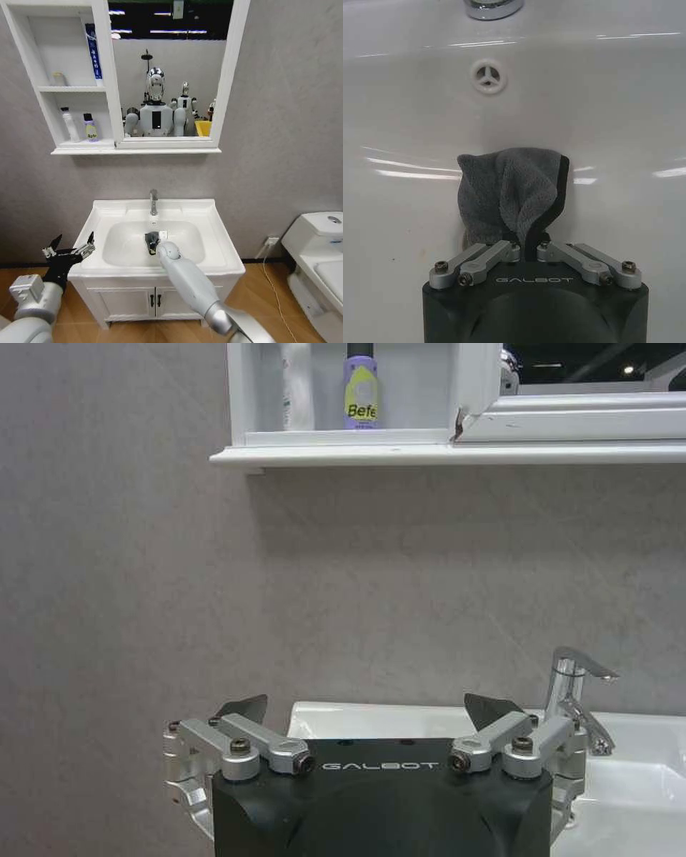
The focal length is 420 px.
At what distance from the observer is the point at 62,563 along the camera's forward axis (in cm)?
69.8

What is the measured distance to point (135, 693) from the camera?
29.01 inches

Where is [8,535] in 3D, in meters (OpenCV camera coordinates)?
(-0.564, -0.117, 0.697)

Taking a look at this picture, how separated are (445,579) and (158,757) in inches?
23.70

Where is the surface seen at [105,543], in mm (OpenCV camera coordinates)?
(-391, -102, 683)

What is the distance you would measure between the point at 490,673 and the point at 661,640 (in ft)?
0.835

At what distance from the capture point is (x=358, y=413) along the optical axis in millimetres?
525

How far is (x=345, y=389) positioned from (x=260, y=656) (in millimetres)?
421

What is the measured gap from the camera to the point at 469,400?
482 millimetres

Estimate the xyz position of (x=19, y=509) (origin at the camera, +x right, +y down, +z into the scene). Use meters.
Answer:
(-0.535, -0.159, 0.685)

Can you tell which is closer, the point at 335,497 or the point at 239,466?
the point at 239,466

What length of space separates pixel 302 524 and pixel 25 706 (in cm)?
61.9

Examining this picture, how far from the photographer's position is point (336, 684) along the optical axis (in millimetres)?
691

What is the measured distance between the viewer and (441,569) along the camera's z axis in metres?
0.634

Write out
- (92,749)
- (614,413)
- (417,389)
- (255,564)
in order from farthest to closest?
(92,749)
(255,564)
(417,389)
(614,413)

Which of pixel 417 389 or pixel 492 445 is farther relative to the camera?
pixel 417 389

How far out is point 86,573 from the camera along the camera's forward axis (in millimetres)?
697

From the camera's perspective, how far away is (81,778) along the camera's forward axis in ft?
2.587

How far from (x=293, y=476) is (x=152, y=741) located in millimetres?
534

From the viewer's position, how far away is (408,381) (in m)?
0.587

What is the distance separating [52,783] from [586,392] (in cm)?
109.4

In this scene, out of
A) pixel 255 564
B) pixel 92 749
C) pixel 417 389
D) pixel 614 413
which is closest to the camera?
pixel 614 413

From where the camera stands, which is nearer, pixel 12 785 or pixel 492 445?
pixel 492 445
